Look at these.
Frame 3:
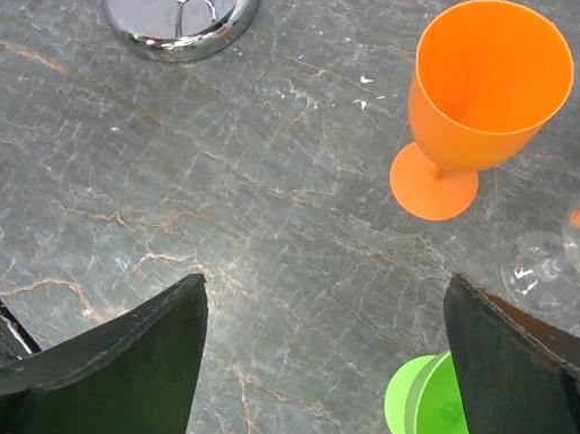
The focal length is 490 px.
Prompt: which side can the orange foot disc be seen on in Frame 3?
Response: right

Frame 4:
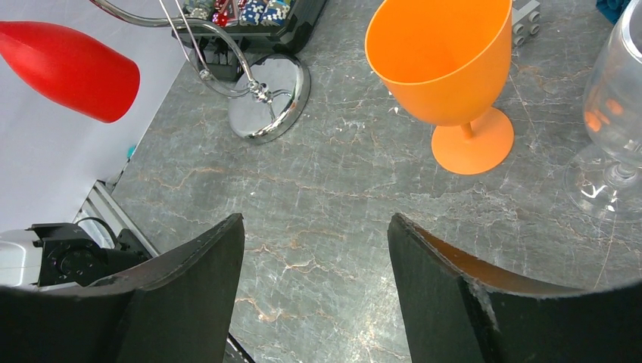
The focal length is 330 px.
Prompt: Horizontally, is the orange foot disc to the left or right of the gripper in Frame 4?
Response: right

